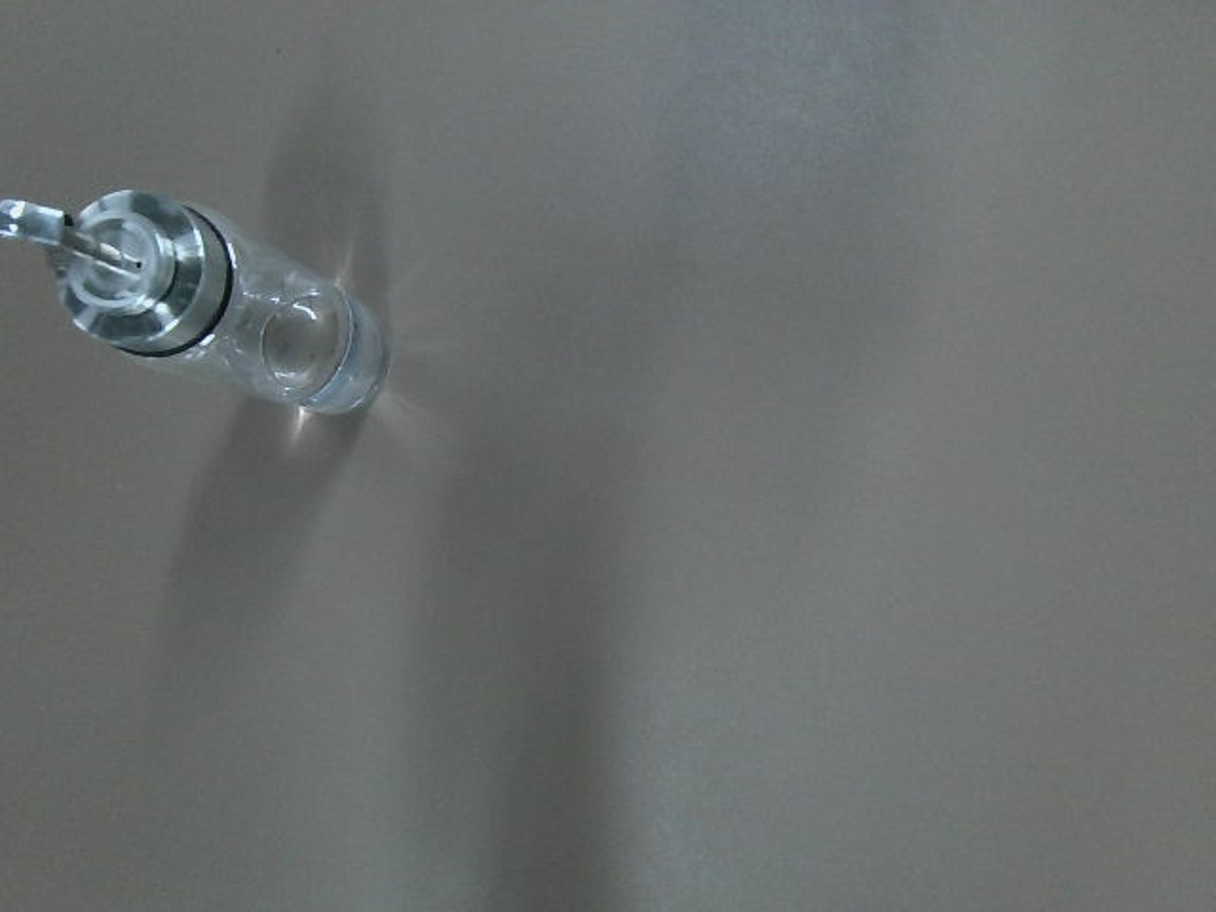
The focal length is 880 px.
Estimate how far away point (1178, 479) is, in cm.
41.4
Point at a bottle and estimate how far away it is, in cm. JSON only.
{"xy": [162, 280], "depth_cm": 27.5}
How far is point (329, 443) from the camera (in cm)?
44.2
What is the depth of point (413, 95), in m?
0.446
